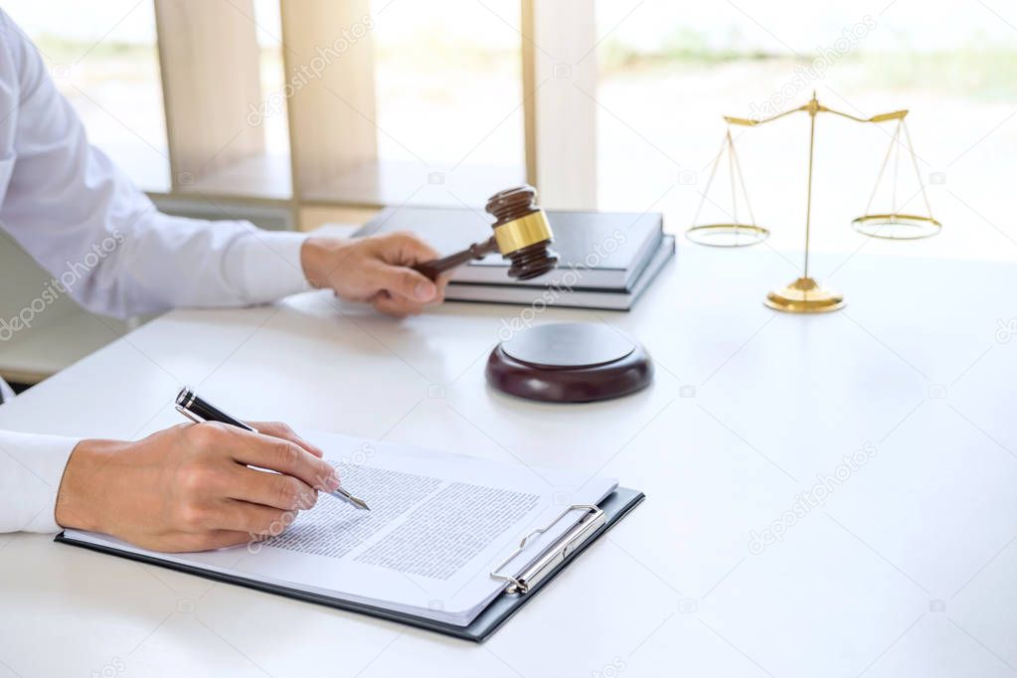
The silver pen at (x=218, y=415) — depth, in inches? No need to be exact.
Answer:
38 inches
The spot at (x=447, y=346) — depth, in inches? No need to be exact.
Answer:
49 inches
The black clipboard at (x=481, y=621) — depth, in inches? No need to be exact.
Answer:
34 inches
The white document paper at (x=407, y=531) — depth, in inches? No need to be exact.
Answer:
37 inches
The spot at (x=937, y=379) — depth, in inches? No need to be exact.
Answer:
45 inches
